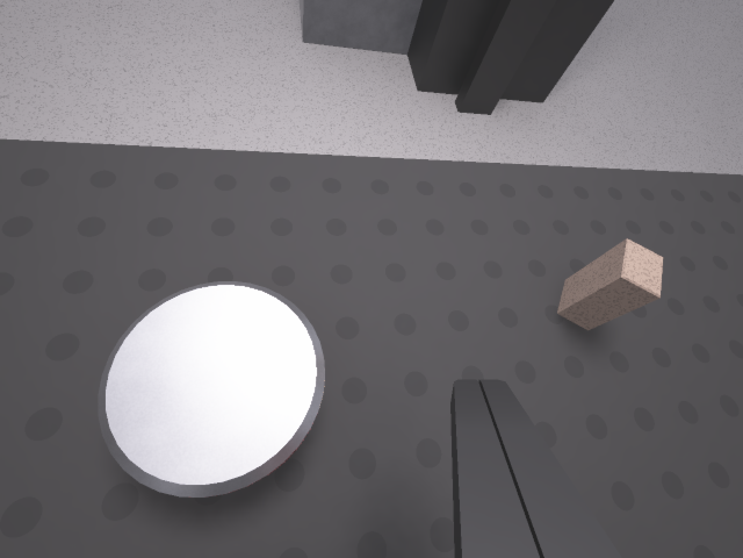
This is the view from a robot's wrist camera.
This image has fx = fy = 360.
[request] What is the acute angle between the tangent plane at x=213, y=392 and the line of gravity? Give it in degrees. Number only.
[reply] 90
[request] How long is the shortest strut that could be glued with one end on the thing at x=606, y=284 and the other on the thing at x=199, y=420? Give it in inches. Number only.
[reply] 6.1
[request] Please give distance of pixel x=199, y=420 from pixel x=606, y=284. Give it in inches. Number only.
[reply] 8.1
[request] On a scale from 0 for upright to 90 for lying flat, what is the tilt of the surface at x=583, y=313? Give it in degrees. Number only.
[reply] 0
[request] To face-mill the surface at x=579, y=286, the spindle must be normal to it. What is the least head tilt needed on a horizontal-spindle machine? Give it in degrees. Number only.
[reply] 0
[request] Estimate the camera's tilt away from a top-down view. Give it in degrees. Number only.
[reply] 29
